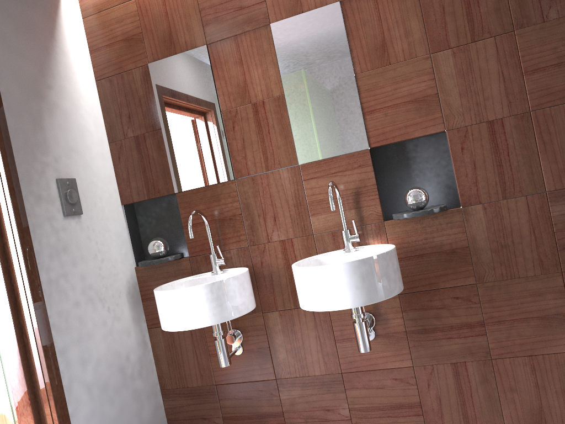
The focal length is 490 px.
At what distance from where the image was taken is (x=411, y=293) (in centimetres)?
208

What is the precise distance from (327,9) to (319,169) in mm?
681

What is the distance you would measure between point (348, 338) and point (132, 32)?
1.77 metres

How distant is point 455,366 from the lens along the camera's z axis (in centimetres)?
205

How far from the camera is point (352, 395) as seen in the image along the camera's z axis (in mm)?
2186

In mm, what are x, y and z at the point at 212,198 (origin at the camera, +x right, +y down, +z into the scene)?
(-330, -64, 2314)

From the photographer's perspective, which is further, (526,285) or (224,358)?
(224,358)

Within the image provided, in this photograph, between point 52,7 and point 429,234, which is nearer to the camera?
point 429,234

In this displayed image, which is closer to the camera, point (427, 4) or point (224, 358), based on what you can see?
point (427, 4)

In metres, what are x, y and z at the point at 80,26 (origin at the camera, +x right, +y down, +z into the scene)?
(-1.00, -0.92, 2.42)

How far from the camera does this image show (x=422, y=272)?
2.06 m

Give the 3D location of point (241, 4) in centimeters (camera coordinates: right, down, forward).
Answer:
(-18, -93, 220)

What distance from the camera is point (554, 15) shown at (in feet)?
6.05

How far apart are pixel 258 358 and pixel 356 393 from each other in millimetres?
475

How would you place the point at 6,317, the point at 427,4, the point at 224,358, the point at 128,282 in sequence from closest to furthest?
the point at 6,317, the point at 427,4, the point at 224,358, the point at 128,282

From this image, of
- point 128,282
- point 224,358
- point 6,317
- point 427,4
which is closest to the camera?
point 6,317

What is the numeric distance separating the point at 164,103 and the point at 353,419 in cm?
171

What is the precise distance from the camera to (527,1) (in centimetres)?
187

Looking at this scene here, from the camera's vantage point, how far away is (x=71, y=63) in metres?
2.31

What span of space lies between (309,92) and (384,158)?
44 centimetres

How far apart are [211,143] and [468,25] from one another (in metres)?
1.20

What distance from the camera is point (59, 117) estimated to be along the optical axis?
2.16 meters

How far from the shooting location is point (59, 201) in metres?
2.06
